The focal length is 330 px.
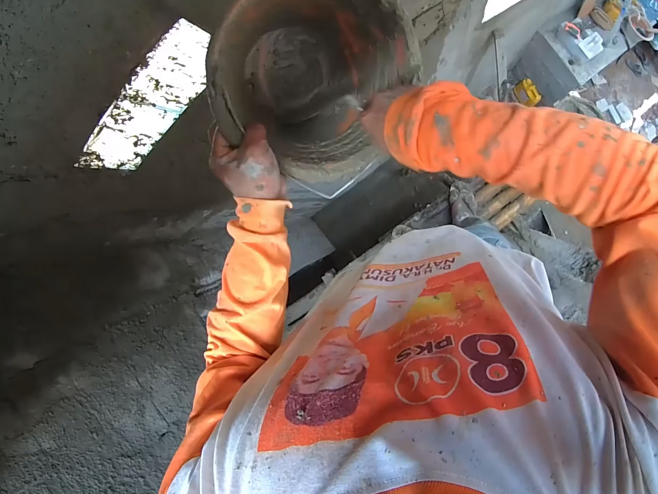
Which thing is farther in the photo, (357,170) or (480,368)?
(357,170)

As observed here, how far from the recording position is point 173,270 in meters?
1.22

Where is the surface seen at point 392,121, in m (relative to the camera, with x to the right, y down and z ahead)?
(0.055, -0.109, 0.271)

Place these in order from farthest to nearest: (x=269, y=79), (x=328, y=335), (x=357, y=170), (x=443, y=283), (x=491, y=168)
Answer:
(x=269, y=79), (x=357, y=170), (x=443, y=283), (x=328, y=335), (x=491, y=168)

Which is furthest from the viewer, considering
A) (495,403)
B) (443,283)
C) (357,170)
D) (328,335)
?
(357,170)

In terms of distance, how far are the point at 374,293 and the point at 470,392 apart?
182mm

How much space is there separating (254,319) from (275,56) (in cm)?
37.2

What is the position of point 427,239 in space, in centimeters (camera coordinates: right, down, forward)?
(13.0, -1.0, 42.6)

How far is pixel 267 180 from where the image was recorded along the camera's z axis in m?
0.32

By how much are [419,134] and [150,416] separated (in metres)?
0.99

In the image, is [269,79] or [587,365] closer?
[587,365]

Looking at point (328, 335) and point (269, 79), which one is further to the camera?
point (269, 79)

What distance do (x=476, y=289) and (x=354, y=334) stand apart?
0.12m

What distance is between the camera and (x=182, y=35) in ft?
1.44

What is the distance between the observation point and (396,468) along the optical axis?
0.442 feet

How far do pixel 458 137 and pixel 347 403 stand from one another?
0.20 metres

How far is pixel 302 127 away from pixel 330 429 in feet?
1.32

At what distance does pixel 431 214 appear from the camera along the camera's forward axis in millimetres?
1230

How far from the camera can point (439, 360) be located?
189 mm

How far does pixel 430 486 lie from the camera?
4.56 inches

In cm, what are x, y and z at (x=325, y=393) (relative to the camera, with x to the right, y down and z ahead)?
(-0.2, 9.4, 19.8)

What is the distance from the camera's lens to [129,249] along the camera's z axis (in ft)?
3.38

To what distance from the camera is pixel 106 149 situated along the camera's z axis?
549mm
